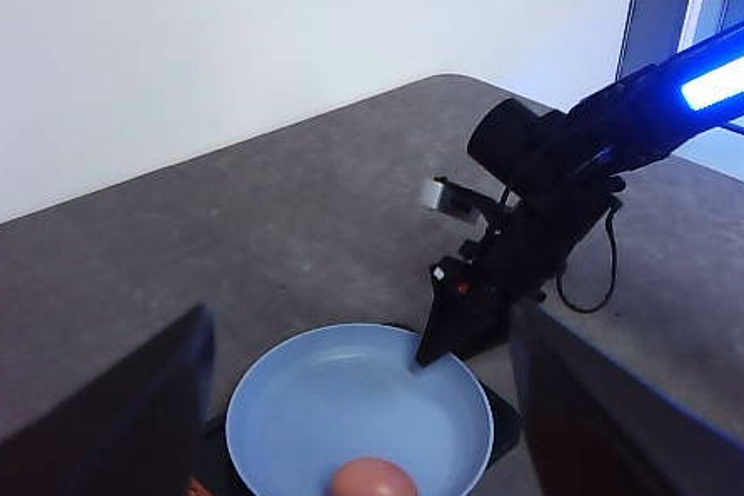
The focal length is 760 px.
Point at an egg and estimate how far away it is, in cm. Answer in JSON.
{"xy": [372, 491], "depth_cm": 52.2}
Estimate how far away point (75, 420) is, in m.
0.087
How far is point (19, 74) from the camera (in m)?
0.775
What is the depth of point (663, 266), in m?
0.826
